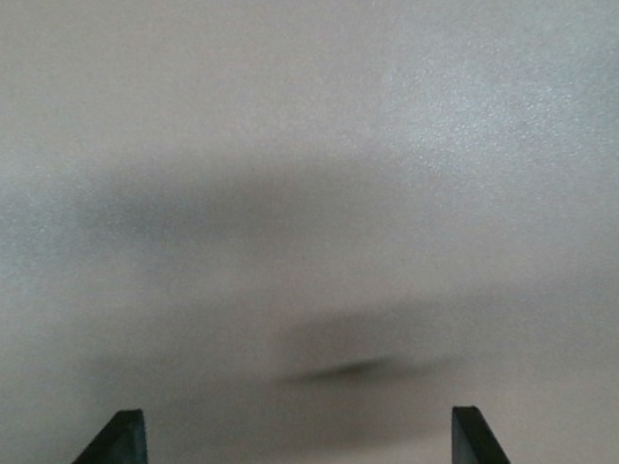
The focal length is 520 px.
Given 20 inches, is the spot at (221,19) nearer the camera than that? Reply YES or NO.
YES.
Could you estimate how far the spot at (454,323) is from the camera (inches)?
It's 7.7 inches away.
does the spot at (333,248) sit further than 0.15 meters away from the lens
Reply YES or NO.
YES.
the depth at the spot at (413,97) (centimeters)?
Somewhere near 18.6 centimeters.
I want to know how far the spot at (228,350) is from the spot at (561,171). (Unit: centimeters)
I get 14.2 centimeters.
